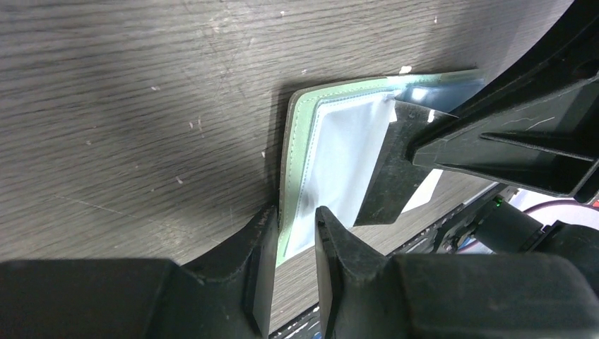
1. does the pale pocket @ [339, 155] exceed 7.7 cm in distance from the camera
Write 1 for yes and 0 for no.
1
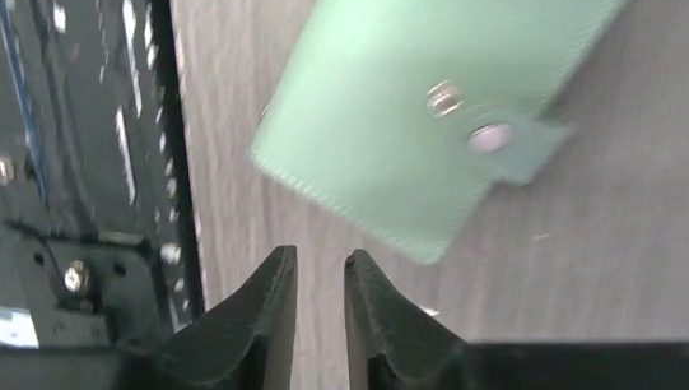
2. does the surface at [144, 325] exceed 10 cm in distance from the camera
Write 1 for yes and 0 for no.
1
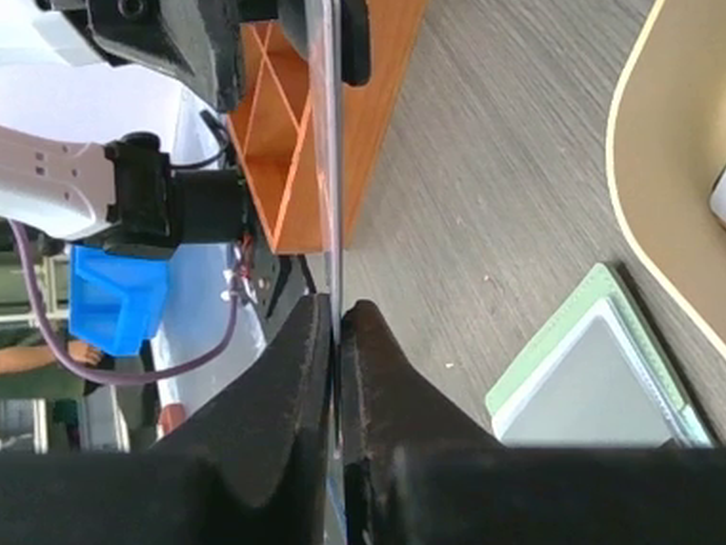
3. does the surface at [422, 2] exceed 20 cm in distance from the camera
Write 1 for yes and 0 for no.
1
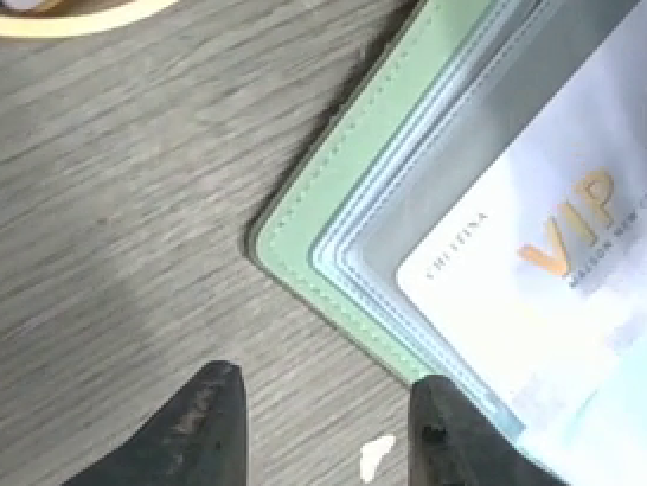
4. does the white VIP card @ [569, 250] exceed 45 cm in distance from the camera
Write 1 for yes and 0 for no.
0
